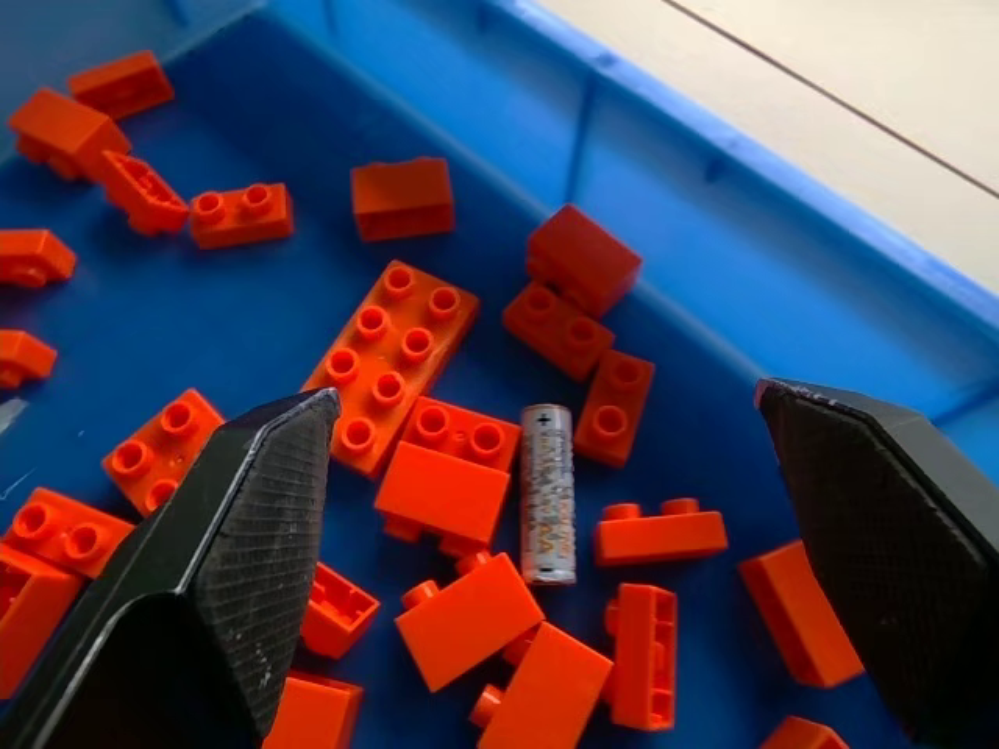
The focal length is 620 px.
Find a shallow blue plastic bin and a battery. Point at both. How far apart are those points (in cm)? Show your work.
Shallow blue plastic bin: at (771, 280), depth ≈ 15.8 cm
Battery: at (547, 487), depth ≈ 15.0 cm
Gap across the image ≈ 7.8 cm
Depth gap = 15.8 - 15.0 = 0.8 cm
Distance = √(gap across the image² + depth gap²) = √(7.8² + 0.8²) = 7.8 cm
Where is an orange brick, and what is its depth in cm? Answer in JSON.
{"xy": [397, 344], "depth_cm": 17.6}
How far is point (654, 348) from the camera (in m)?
0.180
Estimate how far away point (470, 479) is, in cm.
15.1
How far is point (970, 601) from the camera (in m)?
0.057
